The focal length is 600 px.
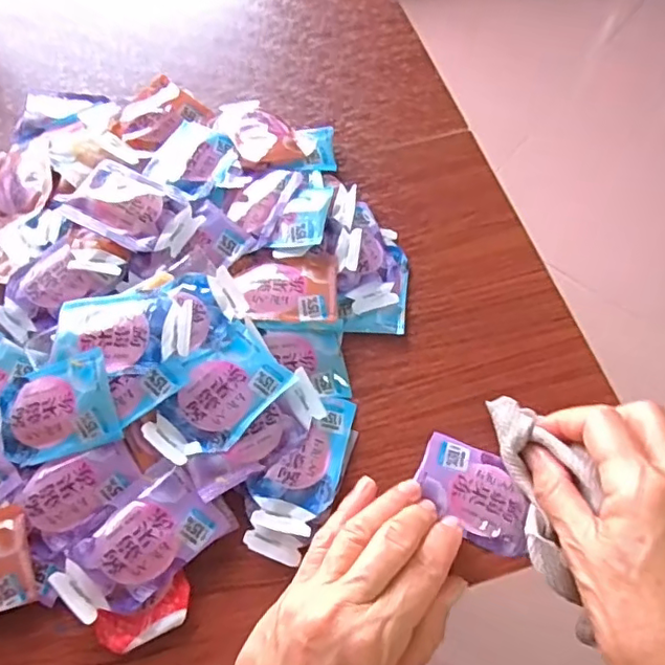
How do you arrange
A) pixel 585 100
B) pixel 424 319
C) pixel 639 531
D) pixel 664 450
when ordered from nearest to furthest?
1. pixel 639 531
2. pixel 664 450
3. pixel 424 319
4. pixel 585 100

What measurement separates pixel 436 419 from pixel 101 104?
32.0 cm

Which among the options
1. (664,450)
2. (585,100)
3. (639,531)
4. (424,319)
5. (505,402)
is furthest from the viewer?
(585,100)

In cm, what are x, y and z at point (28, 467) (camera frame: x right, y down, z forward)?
(-15.6, 6.9, 30.0)

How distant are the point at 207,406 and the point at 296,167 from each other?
17.7cm

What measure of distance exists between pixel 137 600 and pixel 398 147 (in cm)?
33.1

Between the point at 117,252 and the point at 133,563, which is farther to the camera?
the point at 117,252

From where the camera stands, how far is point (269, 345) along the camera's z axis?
1.087 feet

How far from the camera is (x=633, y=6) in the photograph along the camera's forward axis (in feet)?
5.068

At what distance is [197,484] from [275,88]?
0.974 ft

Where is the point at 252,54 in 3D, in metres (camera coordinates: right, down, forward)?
(-0.060, -0.208, 0.460)

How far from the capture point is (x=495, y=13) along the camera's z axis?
5.360 feet

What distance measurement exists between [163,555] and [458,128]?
0.345 meters

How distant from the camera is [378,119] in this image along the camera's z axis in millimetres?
441

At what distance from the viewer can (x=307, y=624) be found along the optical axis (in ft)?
0.801

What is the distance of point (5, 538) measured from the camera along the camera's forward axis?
284 mm

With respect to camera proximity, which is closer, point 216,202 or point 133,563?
point 133,563

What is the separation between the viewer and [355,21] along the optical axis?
0.487m

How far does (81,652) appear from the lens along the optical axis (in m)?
0.273

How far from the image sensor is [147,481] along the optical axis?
0.966ft

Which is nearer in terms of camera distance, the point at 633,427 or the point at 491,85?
the point at 633,427

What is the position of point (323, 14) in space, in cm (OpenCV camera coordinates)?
(-0.8, -25.3, 49.1)

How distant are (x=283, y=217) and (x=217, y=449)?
0.150 m
